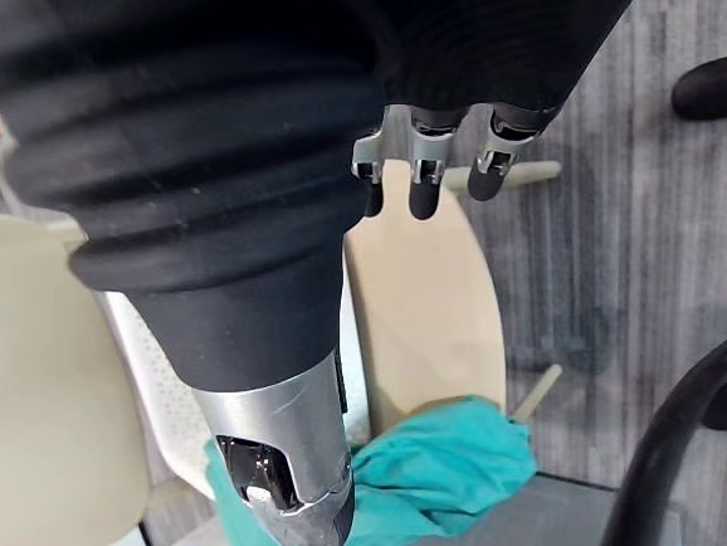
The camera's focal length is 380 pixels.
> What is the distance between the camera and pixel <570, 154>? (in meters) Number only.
0.598
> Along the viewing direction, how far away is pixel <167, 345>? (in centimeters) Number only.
6.3
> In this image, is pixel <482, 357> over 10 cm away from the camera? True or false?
true
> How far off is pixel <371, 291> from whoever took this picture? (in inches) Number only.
14.3
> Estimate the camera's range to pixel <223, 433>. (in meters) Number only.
0.068
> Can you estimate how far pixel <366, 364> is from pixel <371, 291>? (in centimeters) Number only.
8.2
